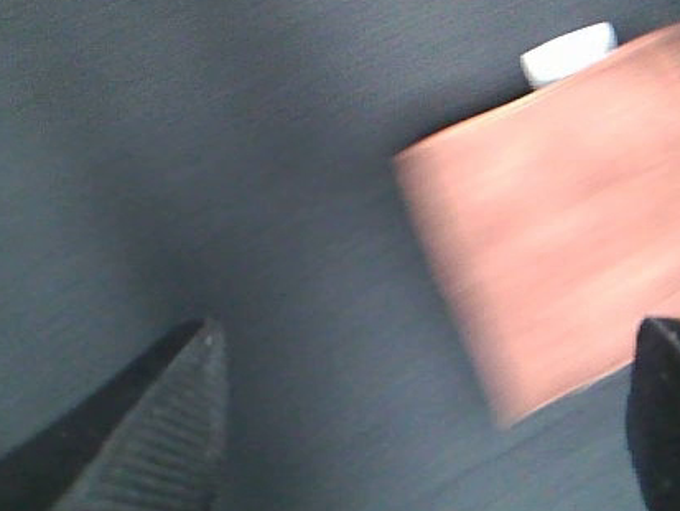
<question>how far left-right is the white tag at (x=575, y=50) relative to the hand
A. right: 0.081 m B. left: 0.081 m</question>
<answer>A.</answer>
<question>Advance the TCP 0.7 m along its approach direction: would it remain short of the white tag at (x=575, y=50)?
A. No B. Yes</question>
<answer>A.</answer>
